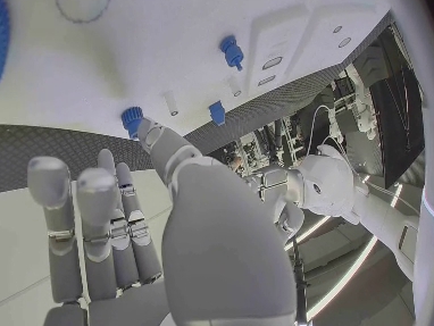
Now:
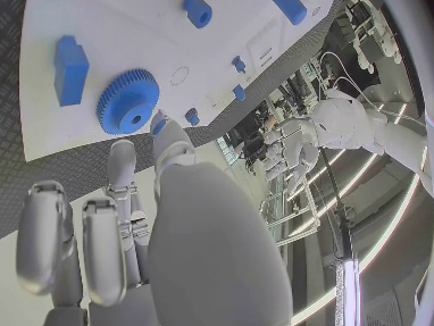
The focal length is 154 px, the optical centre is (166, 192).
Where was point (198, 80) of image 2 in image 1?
[147, 36]
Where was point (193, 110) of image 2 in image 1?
[134, 107]
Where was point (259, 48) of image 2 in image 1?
[269, 47]
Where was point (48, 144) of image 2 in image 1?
out of view
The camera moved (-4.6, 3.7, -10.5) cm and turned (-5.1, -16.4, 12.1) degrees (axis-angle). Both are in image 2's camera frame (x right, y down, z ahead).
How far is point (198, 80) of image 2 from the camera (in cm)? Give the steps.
In image 1: (147, 36)
Lens distortion: too large to triangulate
Depth by eye ≈ 17.0 cm
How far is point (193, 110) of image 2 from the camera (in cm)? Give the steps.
In image 1: (134, 107)
Lens distortion: too large to triangulate
Depth by eye ≈ 22.2 cm
